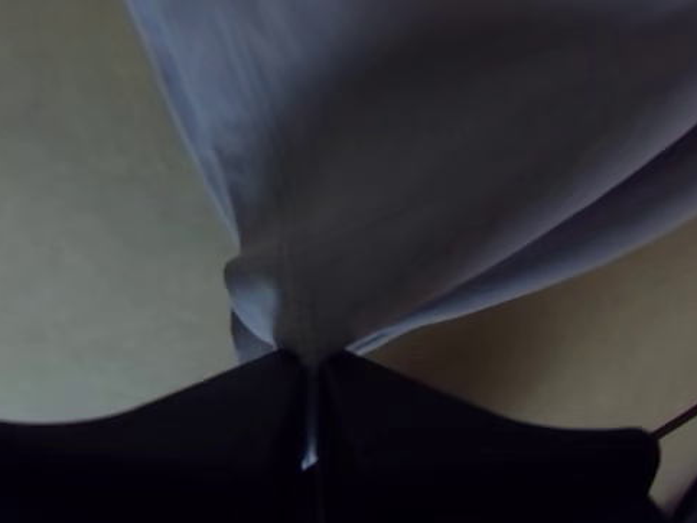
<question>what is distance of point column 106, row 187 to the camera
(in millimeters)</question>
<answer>I'd say 124 millimeters.</answer>
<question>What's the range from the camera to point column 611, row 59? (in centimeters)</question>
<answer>Roughly 12.3 centimeters.</answer>
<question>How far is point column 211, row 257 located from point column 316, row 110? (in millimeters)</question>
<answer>Around 53 millimeters, point to point.</answer>
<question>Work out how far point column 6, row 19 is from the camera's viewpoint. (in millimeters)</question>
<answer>Close to 95 millimeters.</answer>
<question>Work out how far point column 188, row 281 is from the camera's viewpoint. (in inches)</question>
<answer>5.7 inches, roughly.</answer>
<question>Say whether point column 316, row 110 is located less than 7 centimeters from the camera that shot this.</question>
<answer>no</answer>
